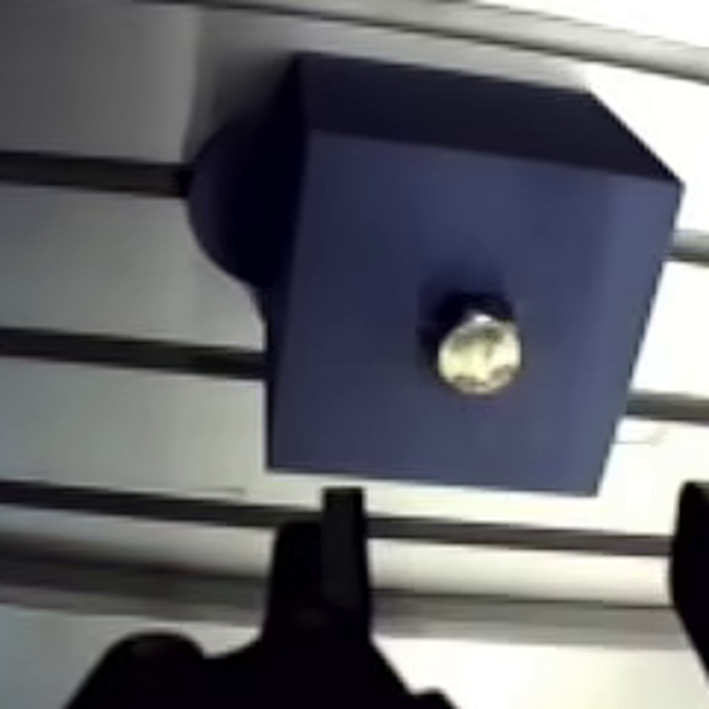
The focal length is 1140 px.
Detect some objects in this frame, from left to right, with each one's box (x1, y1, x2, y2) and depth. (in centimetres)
- blue box: [241, 56, 683, 494]; 20.7 cm
- metal knob: [435, 306, 524, 397]; 21.6 cm

